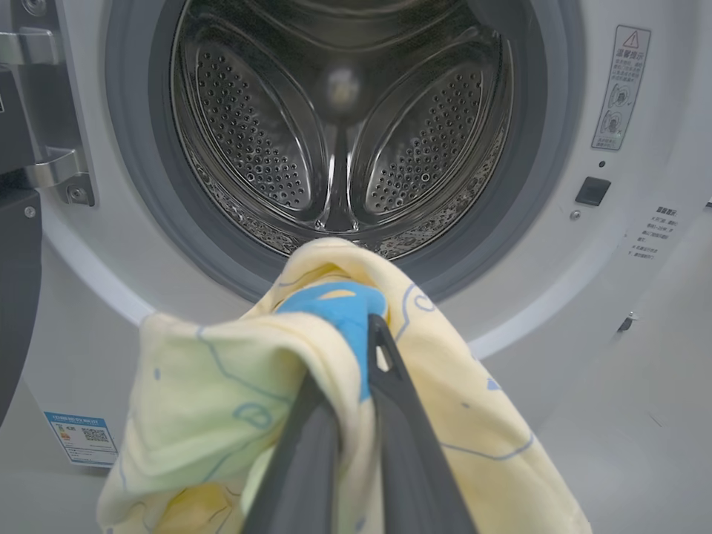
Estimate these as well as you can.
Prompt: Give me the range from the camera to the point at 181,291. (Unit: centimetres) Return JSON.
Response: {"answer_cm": 30.0}

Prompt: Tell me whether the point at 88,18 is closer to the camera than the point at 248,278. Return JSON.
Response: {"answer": true}

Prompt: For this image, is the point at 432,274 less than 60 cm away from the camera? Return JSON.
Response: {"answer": true}

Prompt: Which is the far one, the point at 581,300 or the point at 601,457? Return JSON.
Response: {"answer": "point at 601,457"}

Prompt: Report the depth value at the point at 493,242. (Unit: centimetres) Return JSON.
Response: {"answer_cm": 29.7}

